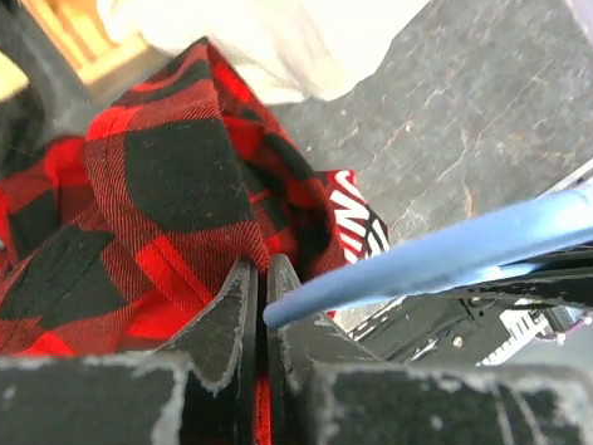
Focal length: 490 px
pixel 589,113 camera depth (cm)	64.6
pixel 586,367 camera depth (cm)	59.6
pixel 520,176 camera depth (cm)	60.4
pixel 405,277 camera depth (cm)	6.8
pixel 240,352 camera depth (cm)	8.0
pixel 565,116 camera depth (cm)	63.4
